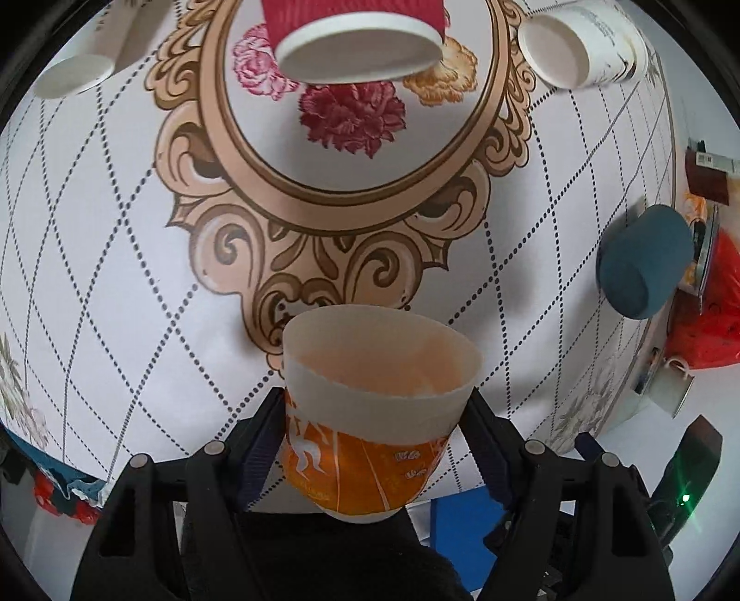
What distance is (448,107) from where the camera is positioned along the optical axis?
0.374 feet

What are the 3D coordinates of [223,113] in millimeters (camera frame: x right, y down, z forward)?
(-68, -92, 92)

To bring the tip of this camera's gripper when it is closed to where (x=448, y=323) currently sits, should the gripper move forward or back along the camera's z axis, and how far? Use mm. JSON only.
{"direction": "forward", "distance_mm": 28}

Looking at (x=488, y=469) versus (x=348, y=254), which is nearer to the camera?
(x=488, y=469)

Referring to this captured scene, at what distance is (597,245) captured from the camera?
170 mm

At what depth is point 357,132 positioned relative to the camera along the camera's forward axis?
0.112 meters

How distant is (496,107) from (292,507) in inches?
12.51

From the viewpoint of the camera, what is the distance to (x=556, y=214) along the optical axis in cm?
15.1

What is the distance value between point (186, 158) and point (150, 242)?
0.144 feet

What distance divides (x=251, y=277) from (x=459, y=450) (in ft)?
0.660

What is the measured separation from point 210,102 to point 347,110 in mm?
66

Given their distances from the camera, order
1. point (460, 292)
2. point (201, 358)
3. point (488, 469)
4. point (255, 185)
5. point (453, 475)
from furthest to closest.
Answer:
point (453, 475) > point (460, 292) > point (201, 358) > point (255, 185) > point (488, 469)

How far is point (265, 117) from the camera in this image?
0.099 meters

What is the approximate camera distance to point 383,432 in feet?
0.263

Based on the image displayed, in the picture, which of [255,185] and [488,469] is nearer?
[488,469]

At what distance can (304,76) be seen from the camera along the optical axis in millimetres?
85

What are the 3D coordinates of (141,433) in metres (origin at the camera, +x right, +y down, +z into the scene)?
(-0.161, 0.084, 0.136)

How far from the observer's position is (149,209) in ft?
0.323

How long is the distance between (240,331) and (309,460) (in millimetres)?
75

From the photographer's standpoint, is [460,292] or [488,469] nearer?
[488,469]

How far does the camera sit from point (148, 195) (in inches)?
3.76

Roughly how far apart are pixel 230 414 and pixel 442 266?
0.488 ft

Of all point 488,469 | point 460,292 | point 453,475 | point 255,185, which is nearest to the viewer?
point 488,469

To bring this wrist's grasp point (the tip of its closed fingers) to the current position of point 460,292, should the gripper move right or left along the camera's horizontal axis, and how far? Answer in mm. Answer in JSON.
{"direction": "right", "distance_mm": 50}

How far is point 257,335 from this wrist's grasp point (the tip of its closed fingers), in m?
0.062

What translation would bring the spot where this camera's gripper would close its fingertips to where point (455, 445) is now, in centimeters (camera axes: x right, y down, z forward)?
(6.7, 7.0, 7.2)

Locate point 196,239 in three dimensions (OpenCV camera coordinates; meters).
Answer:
(-0.082, -0.035, 0.111)
